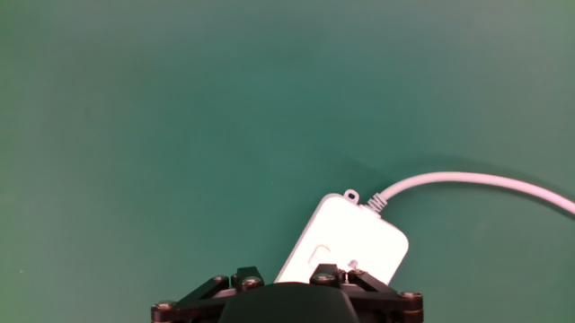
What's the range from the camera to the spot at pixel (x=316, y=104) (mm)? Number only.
338
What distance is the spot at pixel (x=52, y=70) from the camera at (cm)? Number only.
34.3
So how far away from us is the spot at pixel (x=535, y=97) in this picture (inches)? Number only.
13.1
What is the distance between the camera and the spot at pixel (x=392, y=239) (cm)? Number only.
31.2
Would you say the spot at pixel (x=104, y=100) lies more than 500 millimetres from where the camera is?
No.
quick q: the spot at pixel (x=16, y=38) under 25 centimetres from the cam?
No.
